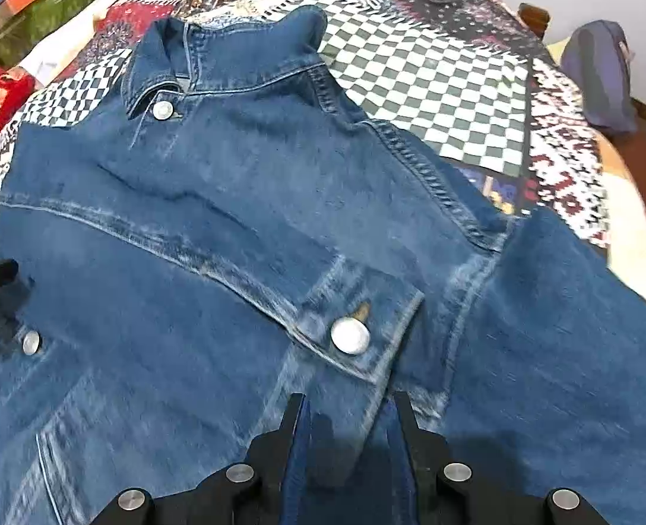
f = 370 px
- farther from camera: the spot at x=636, y=147 than the spot at x=459, y=512?
- yes
- Say the depth of the spot at x=415, y=212.
- The spot at x=415, y=212 sits about 8.6 inches away.
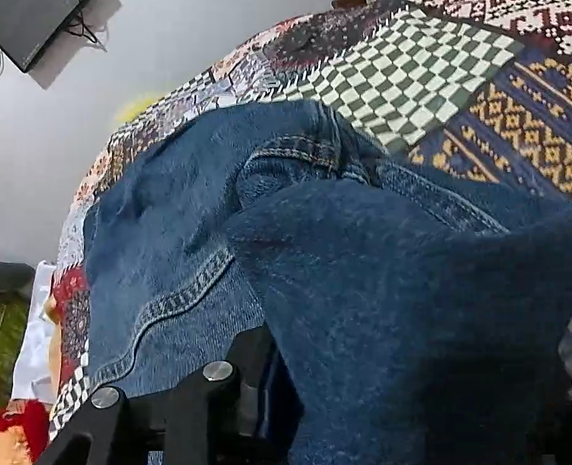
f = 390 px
- farther from camera: the spot at x=279, y=388 than the spot at x=233, y=285?
- no
- Say the depth of the spot at x=492, y=278.
- The spot at x=492, y=278 sits about 2.4 inches away.
